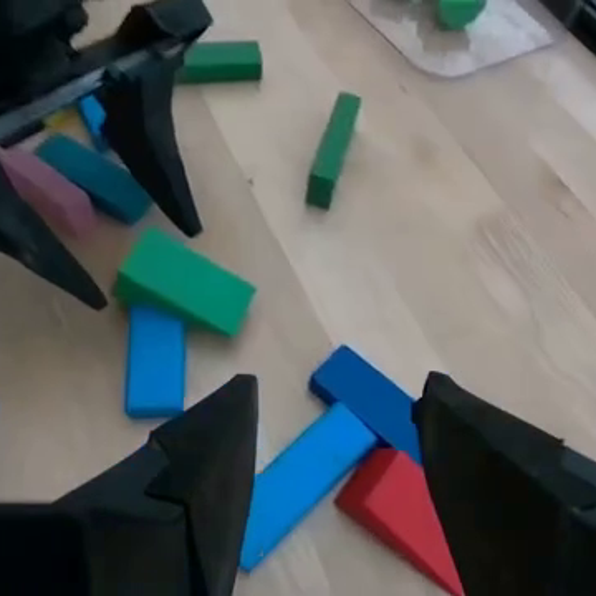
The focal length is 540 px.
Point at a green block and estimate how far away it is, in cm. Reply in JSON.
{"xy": [169, 280], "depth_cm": 24.6}
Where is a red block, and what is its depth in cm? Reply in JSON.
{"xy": [383, 499], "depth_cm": 20.9}
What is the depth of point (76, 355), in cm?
25.4
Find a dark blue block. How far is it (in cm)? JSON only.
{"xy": [350, 383], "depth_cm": 24.3}
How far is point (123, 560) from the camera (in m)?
0.041
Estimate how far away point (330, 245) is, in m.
0.299
